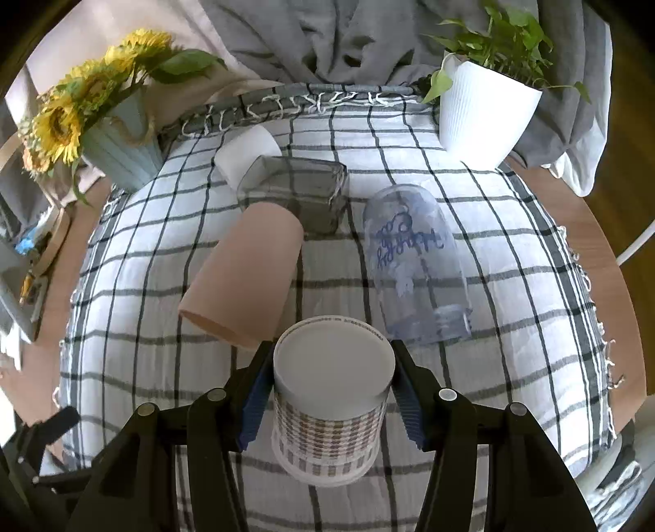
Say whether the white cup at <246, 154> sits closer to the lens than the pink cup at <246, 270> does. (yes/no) No.
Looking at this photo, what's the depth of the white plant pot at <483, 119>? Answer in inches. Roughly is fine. The depth is 9 inches.
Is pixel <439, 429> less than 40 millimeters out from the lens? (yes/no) No.
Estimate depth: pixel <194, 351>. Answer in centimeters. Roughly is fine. I'd estimate 20 centimeters.
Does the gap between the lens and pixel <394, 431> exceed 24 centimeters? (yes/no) No.
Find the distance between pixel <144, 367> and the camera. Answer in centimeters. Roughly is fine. Maybe 19 centimeters.
